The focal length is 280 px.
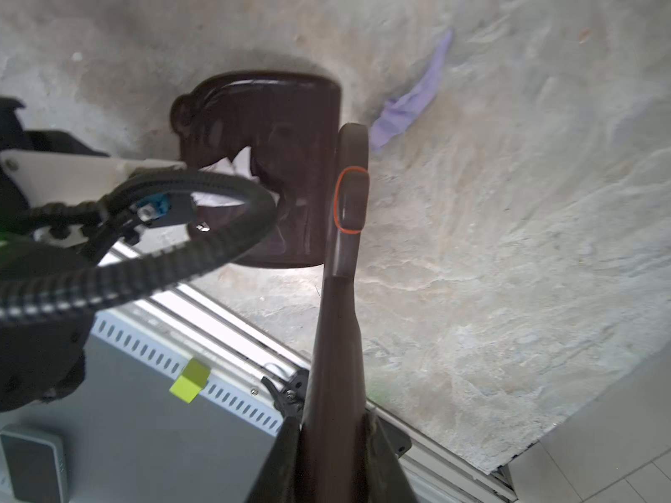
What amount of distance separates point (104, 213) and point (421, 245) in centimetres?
27.5

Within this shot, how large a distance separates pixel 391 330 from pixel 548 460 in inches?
13.90

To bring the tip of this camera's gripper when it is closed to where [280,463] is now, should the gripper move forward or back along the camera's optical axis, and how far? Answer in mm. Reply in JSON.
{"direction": "back", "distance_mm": 23}

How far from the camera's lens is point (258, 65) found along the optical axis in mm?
263

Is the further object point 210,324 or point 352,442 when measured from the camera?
point 210,324

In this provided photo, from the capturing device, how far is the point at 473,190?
11.81 inches

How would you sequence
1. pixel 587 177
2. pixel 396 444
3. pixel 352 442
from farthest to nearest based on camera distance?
pixel 396 444, pixel 587 177, pixel 352 442

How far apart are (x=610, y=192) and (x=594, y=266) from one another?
7.5 cm

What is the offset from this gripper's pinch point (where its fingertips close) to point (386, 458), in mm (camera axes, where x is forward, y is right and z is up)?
(-19, 19, 6)

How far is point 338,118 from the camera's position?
0.269 metres

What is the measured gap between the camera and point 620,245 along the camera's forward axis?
0.320m

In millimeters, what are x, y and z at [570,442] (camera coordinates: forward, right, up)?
(429, 359, -275)

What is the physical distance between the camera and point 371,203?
0.989ft

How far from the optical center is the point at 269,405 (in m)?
0.372

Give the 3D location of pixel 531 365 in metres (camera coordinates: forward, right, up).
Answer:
(0.366, 0.251, -0.139)

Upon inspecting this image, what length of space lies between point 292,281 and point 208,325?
0.394 feet

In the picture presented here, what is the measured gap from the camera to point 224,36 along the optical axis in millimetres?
255

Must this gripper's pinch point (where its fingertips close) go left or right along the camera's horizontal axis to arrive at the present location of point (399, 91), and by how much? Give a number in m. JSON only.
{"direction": "right", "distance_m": 0.063}

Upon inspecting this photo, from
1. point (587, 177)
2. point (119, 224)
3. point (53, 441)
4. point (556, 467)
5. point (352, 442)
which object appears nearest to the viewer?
point (352, 442)

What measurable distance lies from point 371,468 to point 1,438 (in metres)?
0.631

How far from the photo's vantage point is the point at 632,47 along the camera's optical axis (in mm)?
268

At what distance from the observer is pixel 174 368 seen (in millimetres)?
352

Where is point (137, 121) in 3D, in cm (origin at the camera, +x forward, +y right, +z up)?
(27.2, -19.1, 11.6)

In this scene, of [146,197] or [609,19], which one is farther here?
[609,19]

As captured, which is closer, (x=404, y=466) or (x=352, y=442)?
(x=352, y=442)

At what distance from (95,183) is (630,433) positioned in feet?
2.122

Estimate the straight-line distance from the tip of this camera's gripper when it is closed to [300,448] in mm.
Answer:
16
